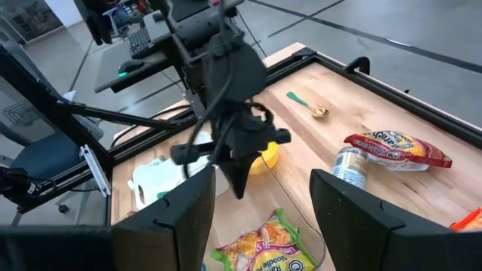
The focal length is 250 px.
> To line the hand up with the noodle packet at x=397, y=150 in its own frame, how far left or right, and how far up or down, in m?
0.247 right; 0.108 down
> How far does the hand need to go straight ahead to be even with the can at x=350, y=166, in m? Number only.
0.284
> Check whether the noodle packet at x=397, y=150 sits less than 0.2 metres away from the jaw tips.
no
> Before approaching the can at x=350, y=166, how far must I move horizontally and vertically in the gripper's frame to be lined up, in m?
0.179 right; 0.143 down
